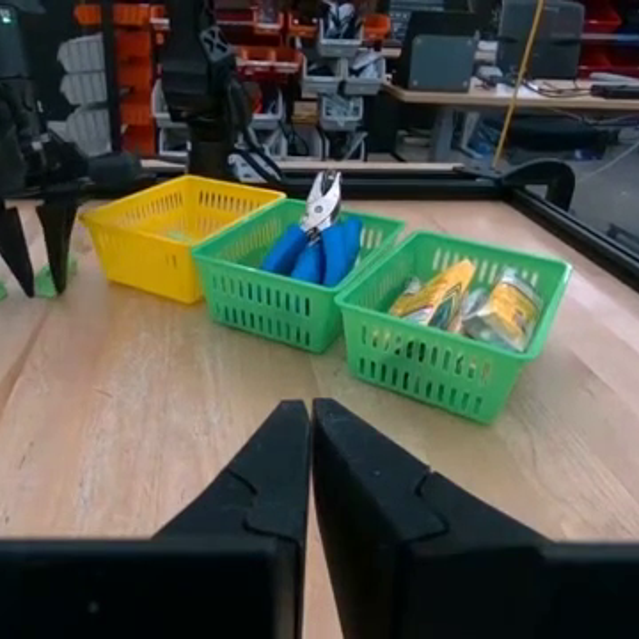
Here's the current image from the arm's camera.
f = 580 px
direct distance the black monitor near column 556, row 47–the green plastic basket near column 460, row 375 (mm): 3016
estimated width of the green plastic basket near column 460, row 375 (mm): 116
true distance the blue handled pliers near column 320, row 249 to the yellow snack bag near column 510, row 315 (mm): 135
